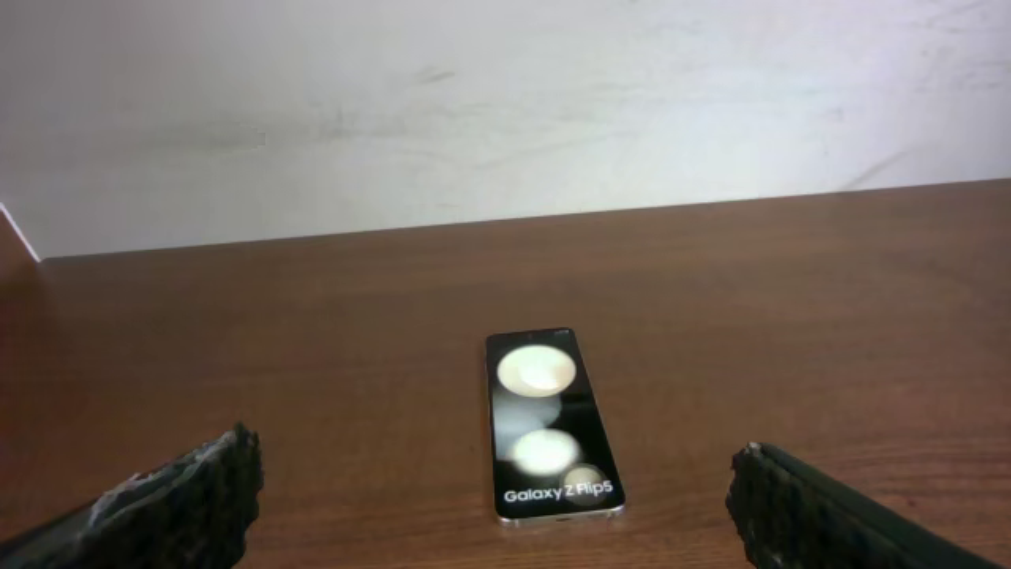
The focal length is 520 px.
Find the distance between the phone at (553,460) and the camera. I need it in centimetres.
About 30.0 centimetres
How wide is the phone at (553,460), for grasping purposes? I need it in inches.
About 2.7 inches
